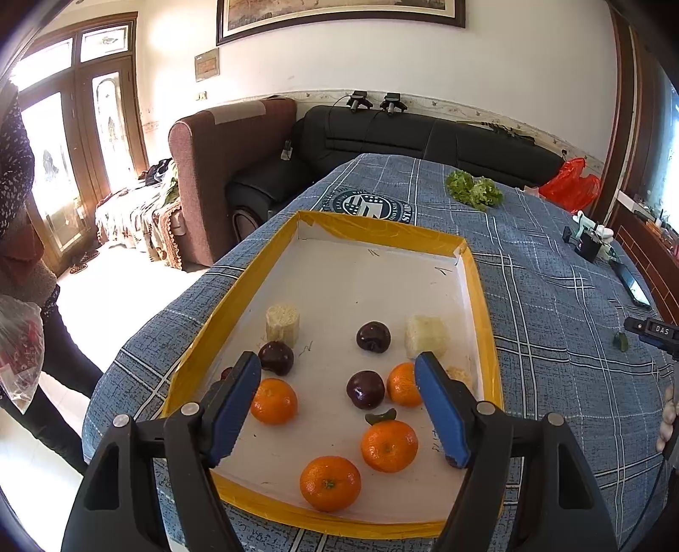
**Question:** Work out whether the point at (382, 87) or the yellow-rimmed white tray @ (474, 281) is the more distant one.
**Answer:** the point at (382, 87)

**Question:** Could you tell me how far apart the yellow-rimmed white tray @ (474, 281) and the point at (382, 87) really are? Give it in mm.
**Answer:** about 1675 mm

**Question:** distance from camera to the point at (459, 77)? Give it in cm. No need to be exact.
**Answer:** about 110 cm

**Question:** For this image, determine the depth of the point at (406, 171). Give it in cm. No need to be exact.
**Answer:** about 58 cm

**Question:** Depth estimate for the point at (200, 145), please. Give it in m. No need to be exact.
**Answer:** about 0.96 m

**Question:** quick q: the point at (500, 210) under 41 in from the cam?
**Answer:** yep

